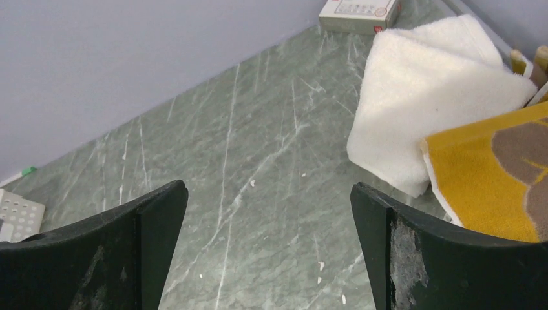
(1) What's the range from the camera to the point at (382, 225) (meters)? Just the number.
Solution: 0.104
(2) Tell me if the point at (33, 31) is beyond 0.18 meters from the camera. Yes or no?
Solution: Yes.
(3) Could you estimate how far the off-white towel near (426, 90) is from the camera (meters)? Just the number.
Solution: 0.301
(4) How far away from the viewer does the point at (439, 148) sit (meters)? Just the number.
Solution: 0.273
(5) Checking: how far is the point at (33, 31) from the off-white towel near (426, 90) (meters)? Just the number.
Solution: 0.561
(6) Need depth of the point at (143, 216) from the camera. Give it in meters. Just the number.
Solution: 0.103
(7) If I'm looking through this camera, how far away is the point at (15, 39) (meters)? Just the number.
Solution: 0.429
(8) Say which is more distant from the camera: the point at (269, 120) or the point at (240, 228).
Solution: point at (269, 120)
